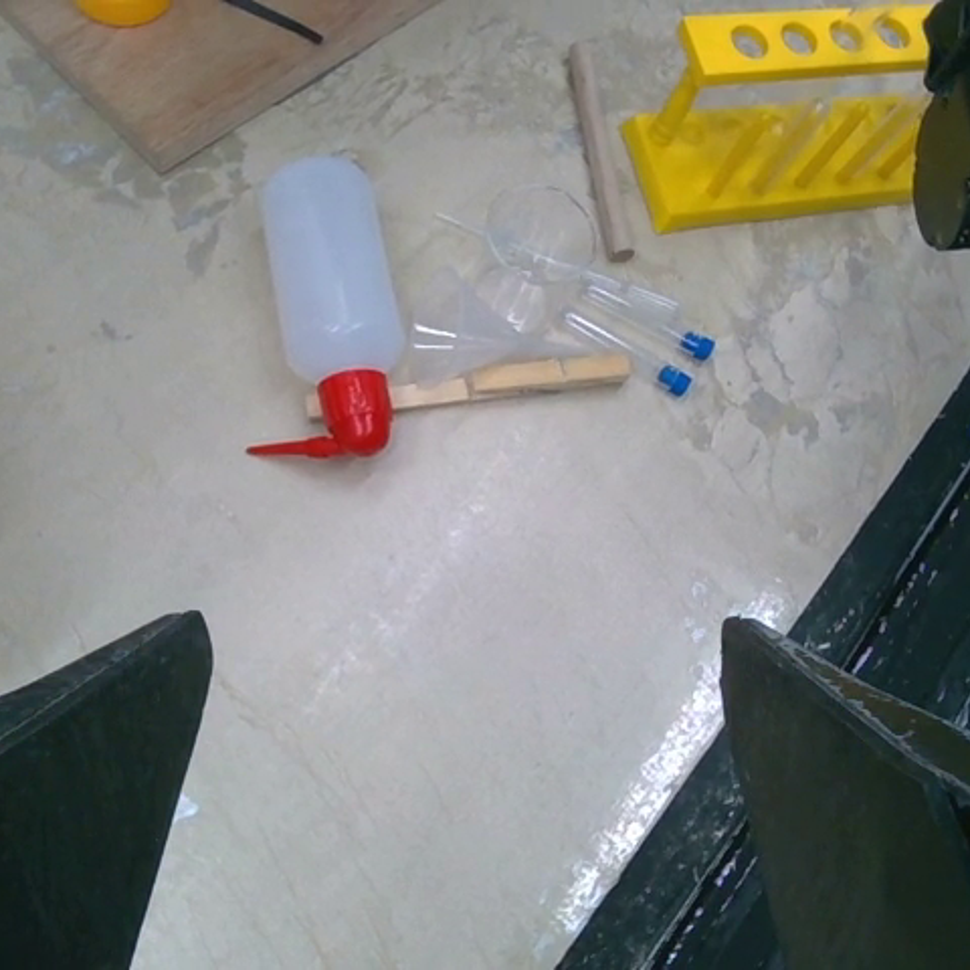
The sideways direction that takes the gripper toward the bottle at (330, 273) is left.
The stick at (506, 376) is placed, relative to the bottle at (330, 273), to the right in this shot.
